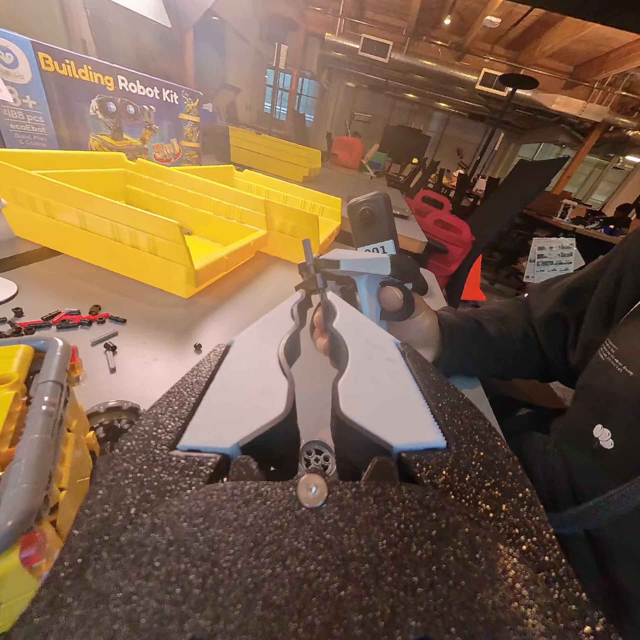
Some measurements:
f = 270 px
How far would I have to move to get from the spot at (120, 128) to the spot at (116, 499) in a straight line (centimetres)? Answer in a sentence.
The actual distance between the spot at (120, 128) and the spot at (116, 499) is close to 64.1 cm.
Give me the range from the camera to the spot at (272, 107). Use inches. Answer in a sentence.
The distance between the lens and the spot at (272, 107) is 148.3 in.
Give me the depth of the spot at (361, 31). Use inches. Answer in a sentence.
The camera sees the spot at (361, 31) at a depth of 189.3 in.
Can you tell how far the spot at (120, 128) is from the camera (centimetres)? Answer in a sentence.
Looking through the camera, the spot at (120, 128) is about 47.3 cm away.
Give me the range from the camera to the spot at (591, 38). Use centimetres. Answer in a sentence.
From where the picture was taken, the spot at (591, 38) is about 383.0 cm away.
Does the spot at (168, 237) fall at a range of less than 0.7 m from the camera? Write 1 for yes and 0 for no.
1
